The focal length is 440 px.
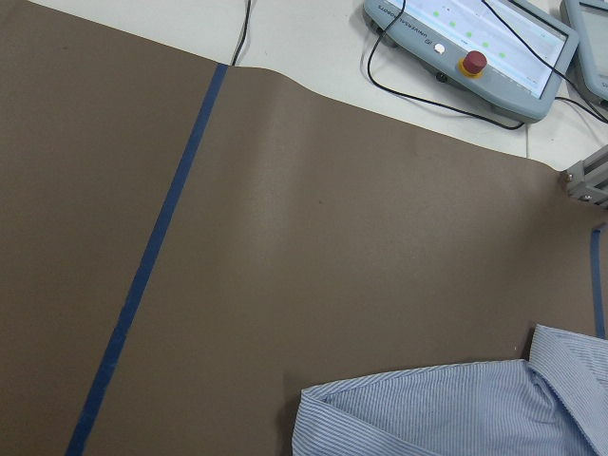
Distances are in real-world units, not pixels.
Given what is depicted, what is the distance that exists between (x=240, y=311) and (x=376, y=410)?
0.125 meters

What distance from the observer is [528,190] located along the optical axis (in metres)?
0.447

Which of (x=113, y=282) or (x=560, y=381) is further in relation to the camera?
(x=560, y=381)

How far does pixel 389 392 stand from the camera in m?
0.335

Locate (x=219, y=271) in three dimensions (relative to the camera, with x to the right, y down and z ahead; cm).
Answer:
(-6.6, 3.2, 34.4)

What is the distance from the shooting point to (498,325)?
1.251 ft

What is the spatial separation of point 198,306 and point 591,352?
1.104 feet

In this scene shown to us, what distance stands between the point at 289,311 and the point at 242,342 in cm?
4.3

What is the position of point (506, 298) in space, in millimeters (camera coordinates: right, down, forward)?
(180, 61, 393)

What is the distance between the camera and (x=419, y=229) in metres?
0.401

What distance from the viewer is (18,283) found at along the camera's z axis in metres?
0.307

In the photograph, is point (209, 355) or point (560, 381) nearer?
point (209, 355)

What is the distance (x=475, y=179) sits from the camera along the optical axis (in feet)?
1.437

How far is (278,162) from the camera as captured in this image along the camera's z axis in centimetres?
39.4

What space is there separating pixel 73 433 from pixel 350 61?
529mm

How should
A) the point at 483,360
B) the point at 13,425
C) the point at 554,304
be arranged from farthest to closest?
the point at 554,304 → the point at 483,360 → the point at 13,425

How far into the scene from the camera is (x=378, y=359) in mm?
345

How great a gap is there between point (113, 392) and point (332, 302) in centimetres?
17.0

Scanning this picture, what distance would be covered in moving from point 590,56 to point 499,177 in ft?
1.307

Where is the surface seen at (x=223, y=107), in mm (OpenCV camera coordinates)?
(-74, -112, 403)

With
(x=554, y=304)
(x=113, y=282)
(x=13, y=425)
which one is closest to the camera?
(x=13, y=425)

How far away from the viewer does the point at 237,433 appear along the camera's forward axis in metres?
0.302
